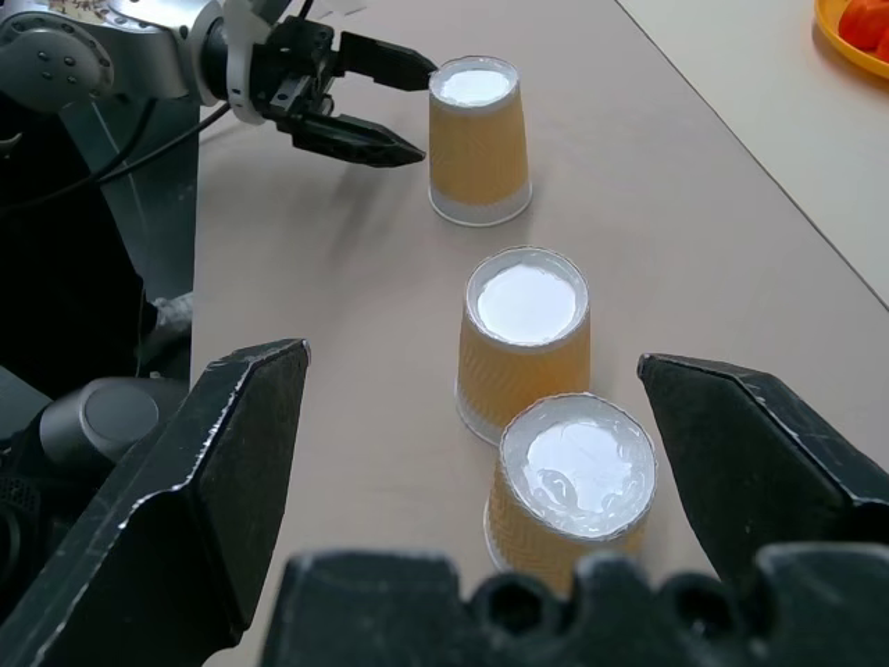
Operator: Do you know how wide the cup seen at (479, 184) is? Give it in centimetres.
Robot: 5.8 cm
